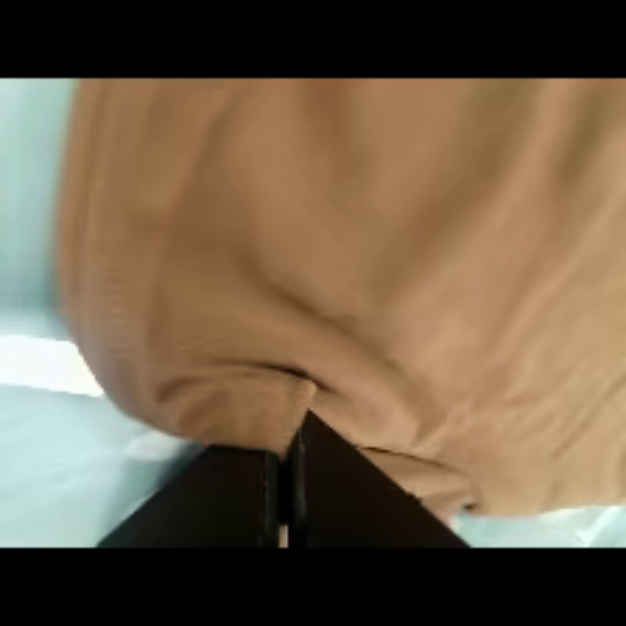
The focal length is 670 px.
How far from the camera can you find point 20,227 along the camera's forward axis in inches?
5.02

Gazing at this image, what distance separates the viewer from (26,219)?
0.417 feet
